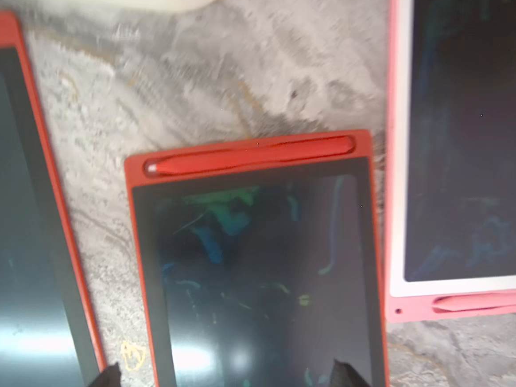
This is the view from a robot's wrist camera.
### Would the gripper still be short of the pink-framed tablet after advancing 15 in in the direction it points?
No.

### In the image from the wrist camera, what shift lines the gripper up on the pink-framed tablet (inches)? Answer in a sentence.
Move the gripper 7.2 in right and 3.9 in up.

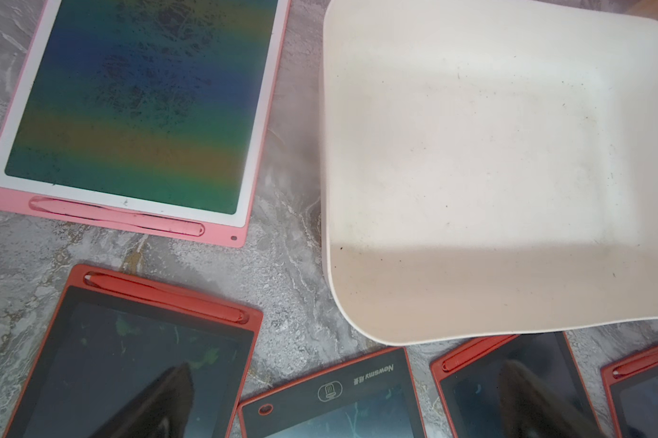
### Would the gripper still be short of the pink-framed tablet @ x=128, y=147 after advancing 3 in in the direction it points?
Yes.

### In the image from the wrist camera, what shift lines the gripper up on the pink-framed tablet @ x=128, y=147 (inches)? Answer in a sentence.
Move the gripper 6.8 in left and 0.3 in up.

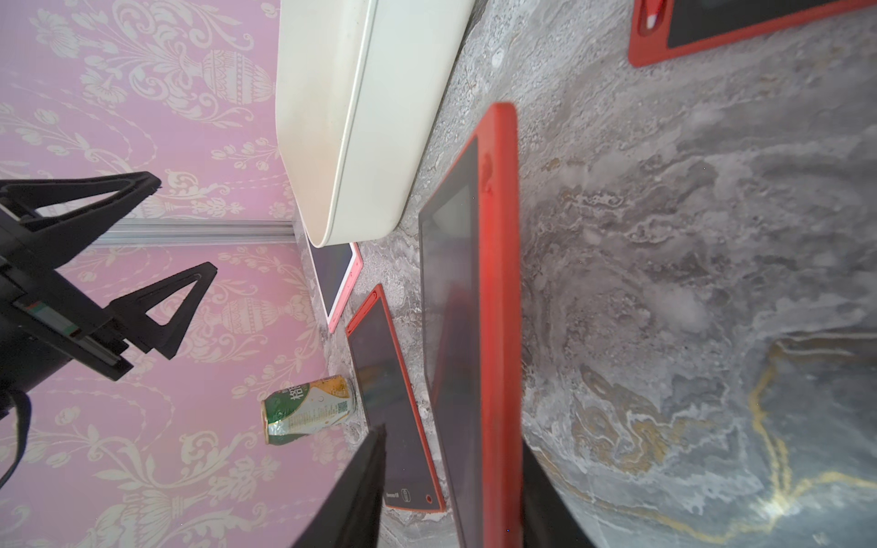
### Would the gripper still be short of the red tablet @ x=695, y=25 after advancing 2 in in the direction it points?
Yes.

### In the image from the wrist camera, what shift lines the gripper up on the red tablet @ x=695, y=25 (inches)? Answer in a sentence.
Move the gripper 3.9 in right and 4.5 in up.

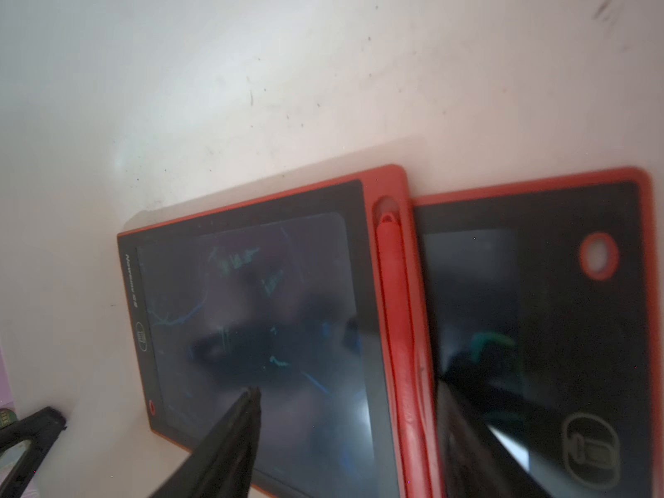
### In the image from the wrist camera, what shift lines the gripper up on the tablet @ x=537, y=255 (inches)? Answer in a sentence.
Move the gripper 2.1 in right and 2.0 in up.

